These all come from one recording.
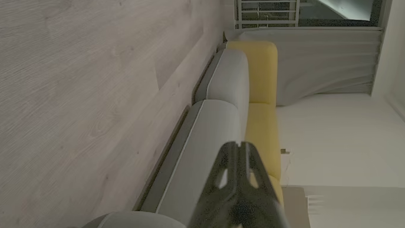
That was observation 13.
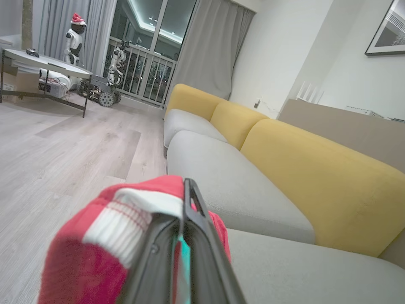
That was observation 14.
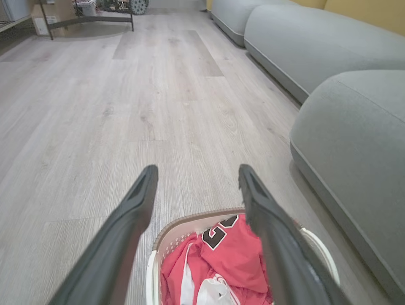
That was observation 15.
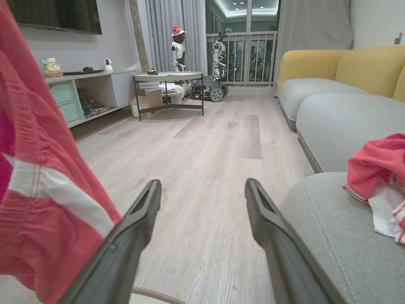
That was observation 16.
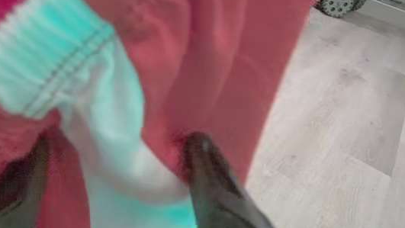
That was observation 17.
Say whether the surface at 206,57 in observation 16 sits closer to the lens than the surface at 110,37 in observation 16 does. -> nope
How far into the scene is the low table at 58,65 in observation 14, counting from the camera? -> about 1.78 meters
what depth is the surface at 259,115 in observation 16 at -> about 2.40 meters
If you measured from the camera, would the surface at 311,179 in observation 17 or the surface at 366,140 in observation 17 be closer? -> the surface at 311,179 in observation 17
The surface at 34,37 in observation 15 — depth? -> about 1.68 meters
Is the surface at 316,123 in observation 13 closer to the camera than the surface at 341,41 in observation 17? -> nope
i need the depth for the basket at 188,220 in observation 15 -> about 0.41 meters
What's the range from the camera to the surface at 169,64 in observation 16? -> about 3.68 meters
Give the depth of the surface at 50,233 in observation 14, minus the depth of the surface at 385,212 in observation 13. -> -1.73 meters
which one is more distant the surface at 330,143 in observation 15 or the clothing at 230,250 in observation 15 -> the surface at 330,143 in observation 15
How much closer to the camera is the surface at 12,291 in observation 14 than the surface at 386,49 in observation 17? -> 2.13 meters
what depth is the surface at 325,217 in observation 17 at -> about 1.03 meters
